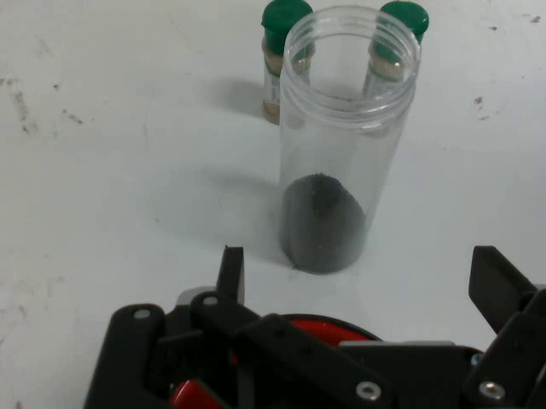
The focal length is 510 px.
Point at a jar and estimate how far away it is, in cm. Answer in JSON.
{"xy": [350, 145], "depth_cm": 24.8}
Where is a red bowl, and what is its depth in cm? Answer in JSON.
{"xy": [333, 329], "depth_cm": 28.7}
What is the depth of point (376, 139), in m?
0.250
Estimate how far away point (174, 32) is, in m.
0.498
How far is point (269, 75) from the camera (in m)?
0.400
